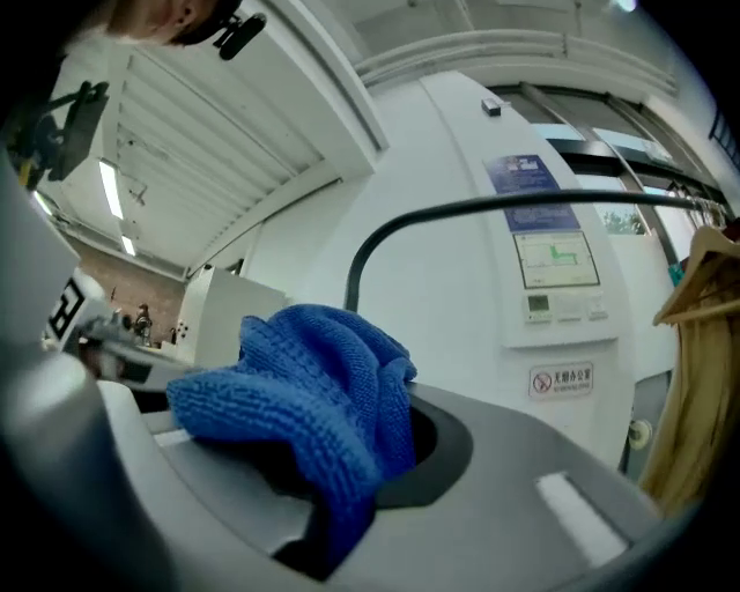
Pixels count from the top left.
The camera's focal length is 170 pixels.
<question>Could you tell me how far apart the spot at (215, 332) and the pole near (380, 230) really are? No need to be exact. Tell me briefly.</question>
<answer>Estimated: 31 inches.</answer>
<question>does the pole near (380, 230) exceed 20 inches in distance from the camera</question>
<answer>no</answer>
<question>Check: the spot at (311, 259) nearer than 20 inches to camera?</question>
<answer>no</answer>
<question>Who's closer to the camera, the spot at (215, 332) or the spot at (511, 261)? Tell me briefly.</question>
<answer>The spot at (511, 261).</answer>
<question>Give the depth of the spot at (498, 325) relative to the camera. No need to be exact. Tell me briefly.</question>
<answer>19 inches.</answer>
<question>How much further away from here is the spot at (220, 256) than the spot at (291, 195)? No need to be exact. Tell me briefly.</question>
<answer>Around 37 inches, I think.</answer>
